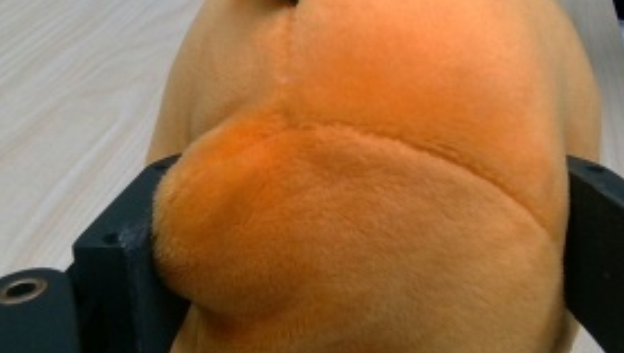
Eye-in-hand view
1. Depth of the surface at 232,158 from the viewer (cm)? No need to be exact.
6
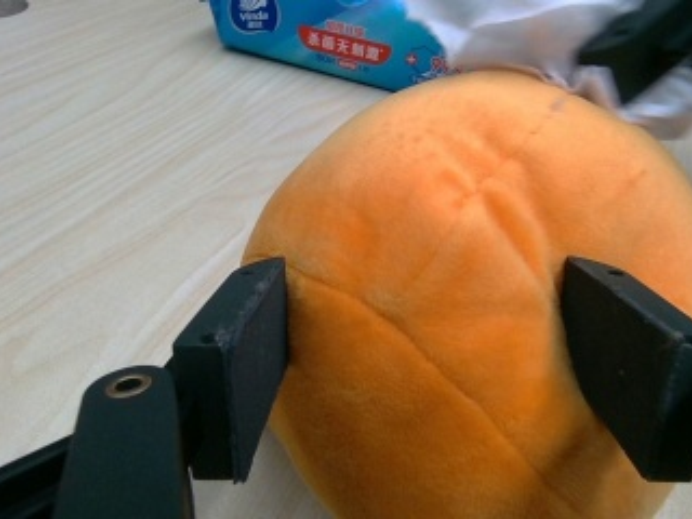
2. Depth of the surface at 388,91 from the viewer (cm)? No need to be exact.
31
